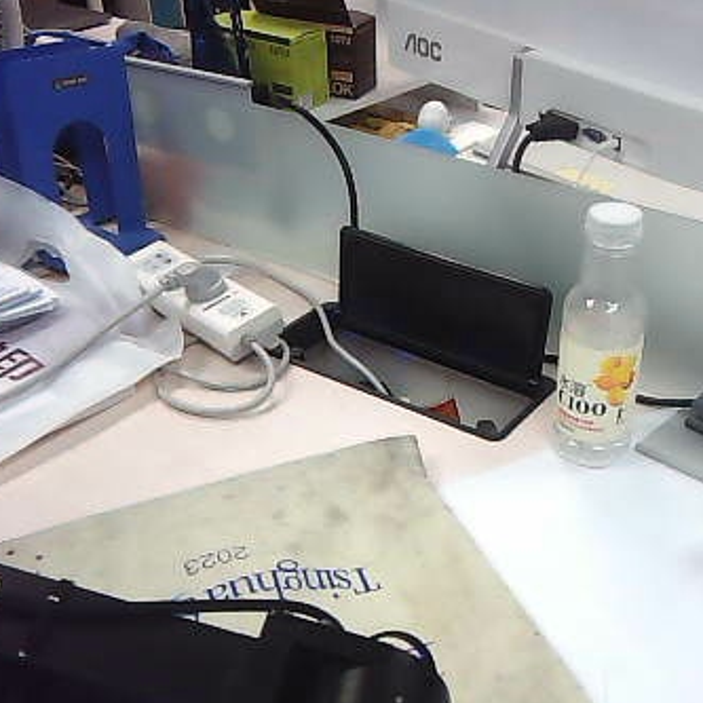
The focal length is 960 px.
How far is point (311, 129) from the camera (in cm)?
92.9
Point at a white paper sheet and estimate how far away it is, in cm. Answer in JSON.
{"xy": [689, 647], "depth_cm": 62.4}
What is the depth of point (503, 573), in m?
0.672
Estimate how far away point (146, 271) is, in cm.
93.3
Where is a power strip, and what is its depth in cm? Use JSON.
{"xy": [237, 317], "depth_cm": 86.0}
